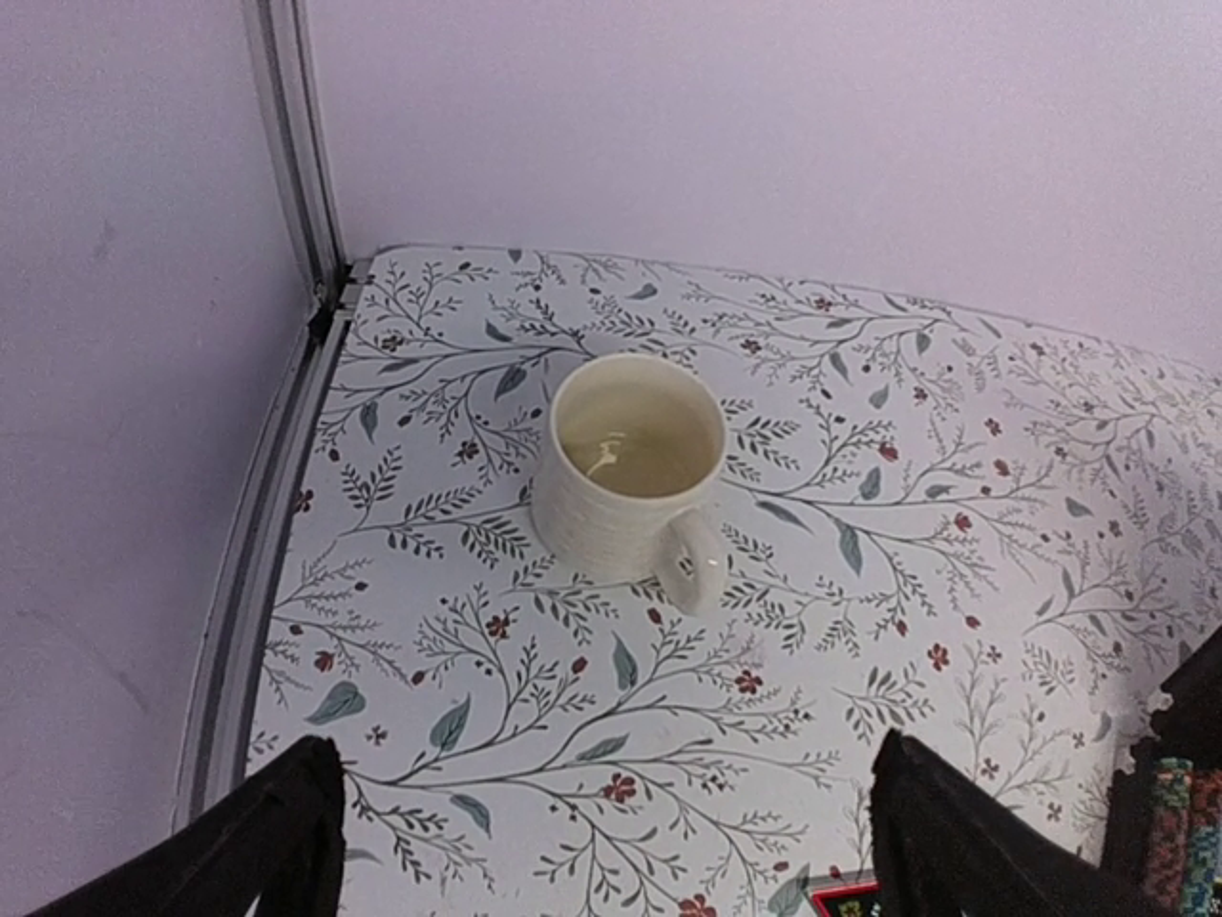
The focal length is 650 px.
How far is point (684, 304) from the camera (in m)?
0.49
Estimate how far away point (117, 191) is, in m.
0.23
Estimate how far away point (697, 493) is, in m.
0.30
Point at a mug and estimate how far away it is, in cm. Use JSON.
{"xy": [634, 440], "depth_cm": 37.7}
